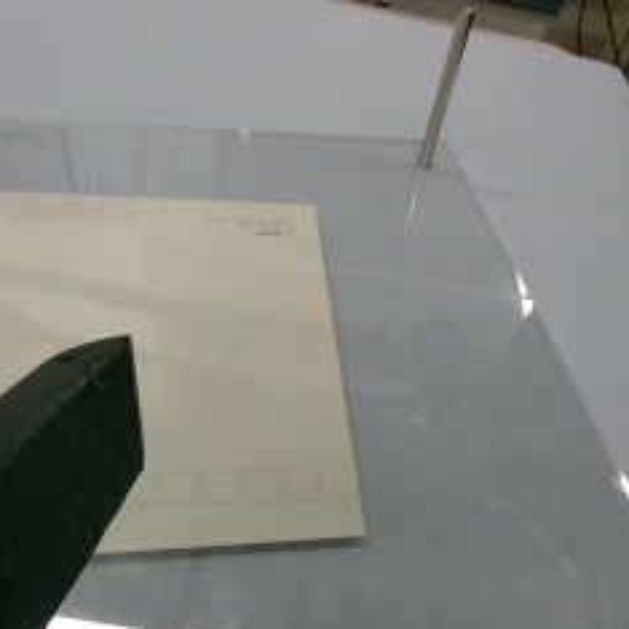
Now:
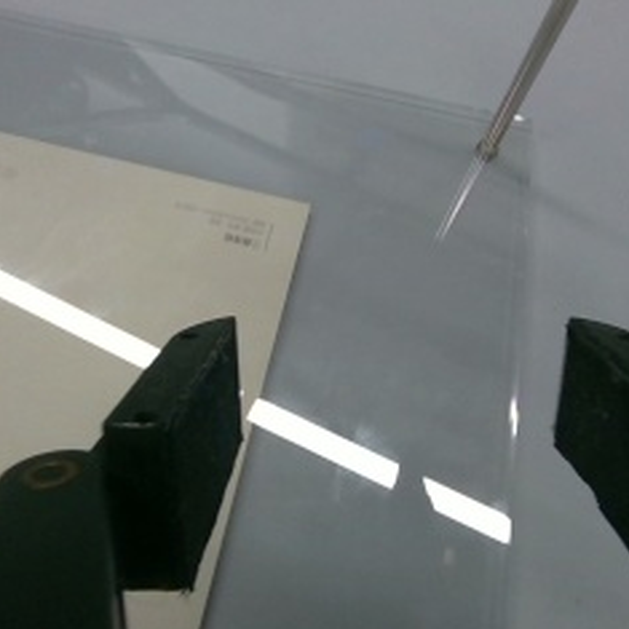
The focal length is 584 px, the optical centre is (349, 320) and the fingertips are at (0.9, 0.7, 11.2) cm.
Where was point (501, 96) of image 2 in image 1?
[425, 125]
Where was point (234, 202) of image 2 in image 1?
[253, 211]
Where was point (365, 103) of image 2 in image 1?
[322, 146]
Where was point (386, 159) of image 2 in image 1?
[354, 176]
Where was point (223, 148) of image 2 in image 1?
[228, 181]
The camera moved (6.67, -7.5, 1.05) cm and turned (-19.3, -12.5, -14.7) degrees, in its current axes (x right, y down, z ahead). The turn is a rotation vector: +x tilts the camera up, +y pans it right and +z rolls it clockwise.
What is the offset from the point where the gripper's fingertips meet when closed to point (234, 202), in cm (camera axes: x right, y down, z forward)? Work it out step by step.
Match in image 1: (253, 211)
Lens distortion: small
Without the rotation = (253, 211) rotated by (19.3, 12.5, 14.7) degrees = (439, -20)
Shift in y = -20 - 202 = -222 px
Pixels from centre = -20 - 320 = -340 px
Depth = (focal length × move down - pixels from centre × move ahead) / shift = (584 × (-7.5) - (-340) × 1.05) / (-222) = (-4380 - (-357)) / (-222) = -4023 / (-222) = 18.1 cm
Right of the camera = (x - centre x) × depth / focal length = (234 - 349) × 18.1 / 584 = -3.6 cm
Down from the camera = (y - centre y) × depth / focal length = (202 - 320) × 18.1 / 584 = -3.7 cm
From the fingertips = (right, down, depth) - fingertips = (-3.6, -3.7, 18.1) - (0.9, 0.7, 11.2) = (-4.5, -4.4, 6.9) cm
Would closing now pinch that exact spot? no
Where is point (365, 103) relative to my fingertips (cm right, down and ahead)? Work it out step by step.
Match in image 1: (322, 146)
Lens distortion: small
Without the rotation = (322, 146) rotated by (19.3, 12.5, 14.7) degrees = (542, -92)
Shift in y = -92 - 103 = -195 px
Pixels from centre = -92 - 320 = -412 px
Depth = (focal length × move down - pixels from centre × move ahead) / shift = (584 × (-7.5) - (-412) × 1.05) / (-195) = (-4380 - (-432.6)) / (-195) = -3947.4 / (-195) = 20.2 cm
Right of the camera = (x - centre x) × depth / focal length = (365 - 349) × 20.2 / 584 = 0.6 cm
Down from the camera = (y - centre y) × depth / focal length = (103 - 320) × 20.2 / 584 = -7.5 cm
From the fingertips = (right, down, depth) - fingertips = (0.6, -7.5, 20.2) - (0.9, 0.7, 11.2) = (-0.3, -8.2, 9.0) cm
Would closing now pinch that exact spot? no
